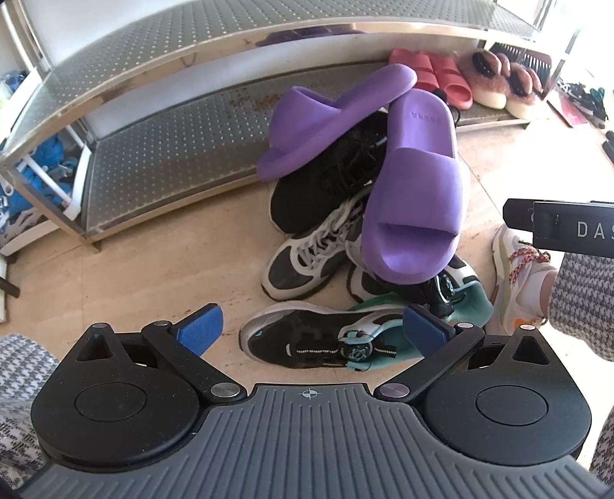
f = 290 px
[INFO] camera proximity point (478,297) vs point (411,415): point (411,415)
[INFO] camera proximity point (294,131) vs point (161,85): point (294,131)
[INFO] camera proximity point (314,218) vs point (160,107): point (314,218)
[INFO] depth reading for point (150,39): 29.0 centimeters
